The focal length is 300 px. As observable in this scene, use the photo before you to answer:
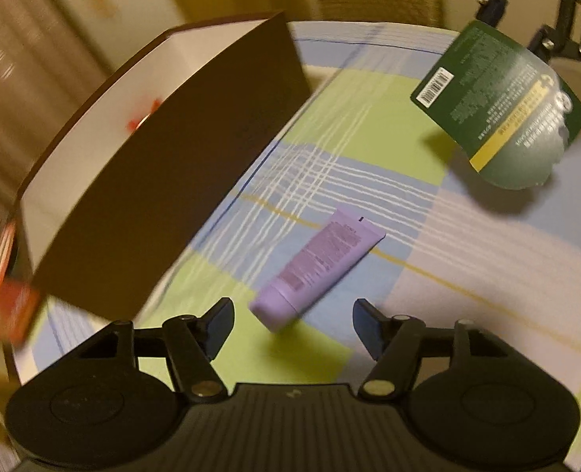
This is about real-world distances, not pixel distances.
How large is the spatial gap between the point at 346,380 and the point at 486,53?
0.23 meters

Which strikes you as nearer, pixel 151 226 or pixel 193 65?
pixel 151 226

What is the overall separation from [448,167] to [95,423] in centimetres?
26.6

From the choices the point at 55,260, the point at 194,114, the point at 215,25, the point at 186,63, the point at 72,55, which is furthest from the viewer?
the point at 72,55

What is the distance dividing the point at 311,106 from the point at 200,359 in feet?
0.98

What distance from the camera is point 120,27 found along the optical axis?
0.69 metres

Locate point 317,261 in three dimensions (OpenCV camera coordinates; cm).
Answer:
(1.8, 1.7, 19.6)

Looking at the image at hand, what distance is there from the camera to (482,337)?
76 millimetres

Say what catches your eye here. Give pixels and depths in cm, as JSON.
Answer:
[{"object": "purple tube", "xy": [318, 261], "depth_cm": 19.5}]

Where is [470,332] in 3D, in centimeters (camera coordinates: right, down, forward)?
(6.0, 3.2, 8.1)

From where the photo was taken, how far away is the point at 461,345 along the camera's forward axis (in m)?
0.07

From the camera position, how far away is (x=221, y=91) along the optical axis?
22.5cm

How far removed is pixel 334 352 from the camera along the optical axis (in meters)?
0.18

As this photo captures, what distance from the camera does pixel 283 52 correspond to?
0.26 m

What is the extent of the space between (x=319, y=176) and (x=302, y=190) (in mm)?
21

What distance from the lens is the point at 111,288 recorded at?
0.22 m

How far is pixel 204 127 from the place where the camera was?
0.753 ft

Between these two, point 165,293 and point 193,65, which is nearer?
point 165,293
